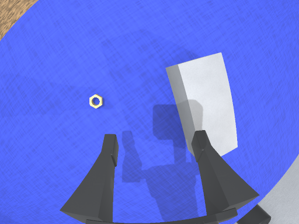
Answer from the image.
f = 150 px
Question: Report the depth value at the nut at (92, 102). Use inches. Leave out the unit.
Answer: 6.0

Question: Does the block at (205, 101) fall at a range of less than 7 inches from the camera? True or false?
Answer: true

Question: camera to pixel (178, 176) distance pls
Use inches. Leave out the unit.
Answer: 7.6

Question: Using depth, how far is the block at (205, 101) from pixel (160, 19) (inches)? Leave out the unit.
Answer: 4.0

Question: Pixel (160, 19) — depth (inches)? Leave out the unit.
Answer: 5.8

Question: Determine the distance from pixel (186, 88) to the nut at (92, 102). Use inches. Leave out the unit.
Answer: 3.7

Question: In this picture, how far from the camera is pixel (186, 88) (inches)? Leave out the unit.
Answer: 4.9

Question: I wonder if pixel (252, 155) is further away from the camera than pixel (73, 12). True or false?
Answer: true

